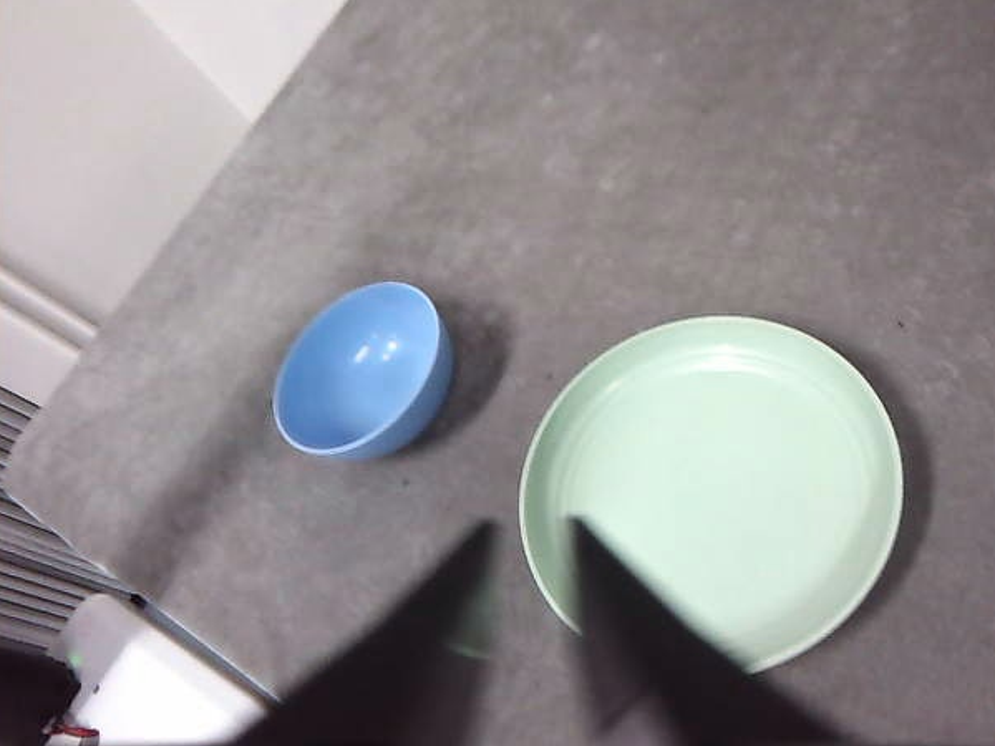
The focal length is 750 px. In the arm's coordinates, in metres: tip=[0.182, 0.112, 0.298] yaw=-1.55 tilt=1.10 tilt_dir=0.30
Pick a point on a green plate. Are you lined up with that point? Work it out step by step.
Green plate: at (723, 448)
Spot straight below the gripper: below the image
Gap right in the image ≈ -0.019 m
Gap up in the image ≈ 0.164 m
Image right, in the arm's axes = (cos(yaw), sin(yaw)) = (cos(-1.55), sin(-1.55)) = (0.021, -1.000)
Image up, in the arm's axes = (-sin(yaw), cos(yaw)) = (1.000, 0.021)
Move = gap right × image right + gap up × image up = -0.019 × (0.021, -1.000) + 0.164 × (1.000, 0.021) = (0.164, 0.022) m
Target = tip + move = (0.182, 0.112) + (0.164, 0.022) = (0.346, 0.134) m
Length of the move = √(0.164² + 0.022²) = 0.165 m
Lined up (within 0.02 m)? 0.165 ≥ 0.02, so no
